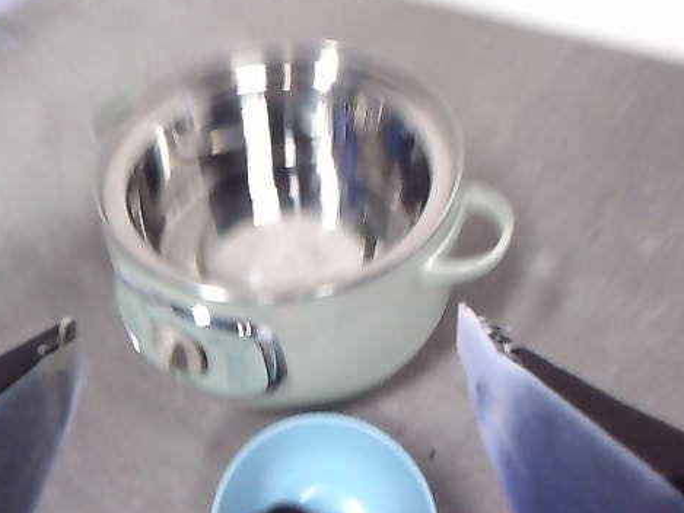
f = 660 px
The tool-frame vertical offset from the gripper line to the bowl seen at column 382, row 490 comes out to 0.220 m down.
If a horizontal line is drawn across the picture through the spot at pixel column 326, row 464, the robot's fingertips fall above it.
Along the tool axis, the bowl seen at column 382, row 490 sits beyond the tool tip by 0.185 m.
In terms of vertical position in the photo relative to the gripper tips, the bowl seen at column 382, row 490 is further down.
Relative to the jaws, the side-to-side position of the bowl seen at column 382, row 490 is 0.063 m right.
